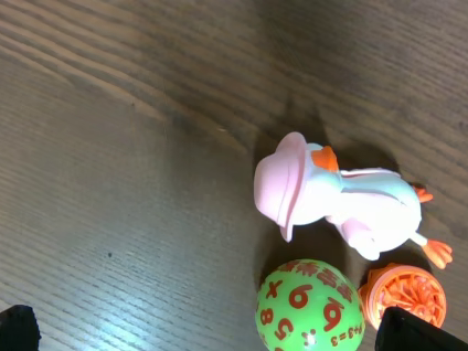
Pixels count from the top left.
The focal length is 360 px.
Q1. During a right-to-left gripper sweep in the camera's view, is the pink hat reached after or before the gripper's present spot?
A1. before

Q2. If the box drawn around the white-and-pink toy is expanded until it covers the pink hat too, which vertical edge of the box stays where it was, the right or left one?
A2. right

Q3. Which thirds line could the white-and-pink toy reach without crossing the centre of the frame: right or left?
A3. right

